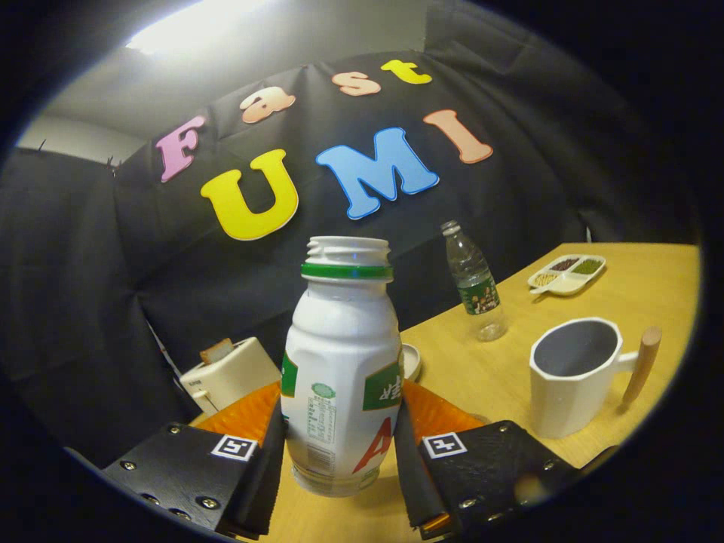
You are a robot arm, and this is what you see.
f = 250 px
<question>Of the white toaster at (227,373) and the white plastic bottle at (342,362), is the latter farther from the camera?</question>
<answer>no</answer>
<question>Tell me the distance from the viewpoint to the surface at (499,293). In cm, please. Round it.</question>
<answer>59</answer>
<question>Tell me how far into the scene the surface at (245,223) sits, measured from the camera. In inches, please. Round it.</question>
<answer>28</answer>
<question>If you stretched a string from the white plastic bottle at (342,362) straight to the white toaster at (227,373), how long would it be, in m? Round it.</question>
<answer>0.35</answer>
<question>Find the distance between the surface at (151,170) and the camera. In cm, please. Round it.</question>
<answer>66</answer>
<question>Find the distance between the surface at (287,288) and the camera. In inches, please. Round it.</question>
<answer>28</answer>
